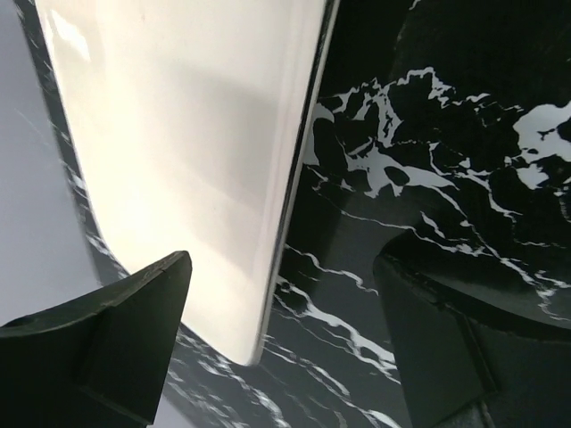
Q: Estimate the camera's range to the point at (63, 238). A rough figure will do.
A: approx. 37cm
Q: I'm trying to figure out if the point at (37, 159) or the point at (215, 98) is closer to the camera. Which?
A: the point at (215, 98)
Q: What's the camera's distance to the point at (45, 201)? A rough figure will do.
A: approx. 33cm
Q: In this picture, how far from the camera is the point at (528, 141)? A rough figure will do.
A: approx. 10cm
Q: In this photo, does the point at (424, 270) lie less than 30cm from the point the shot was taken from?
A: yes
